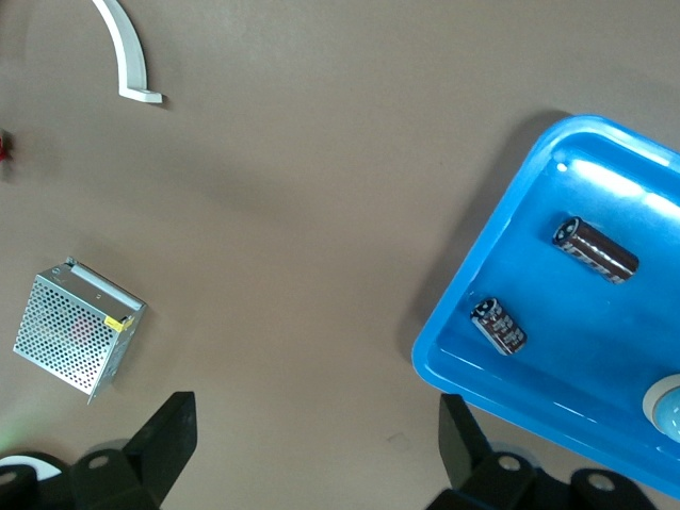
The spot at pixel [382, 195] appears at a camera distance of 37.0 centimeters.
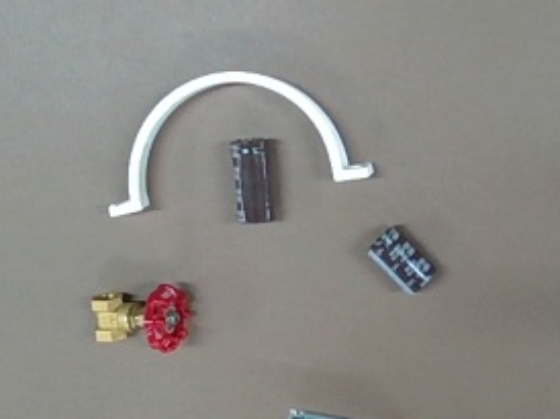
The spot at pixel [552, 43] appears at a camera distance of 56.4 centimeters.
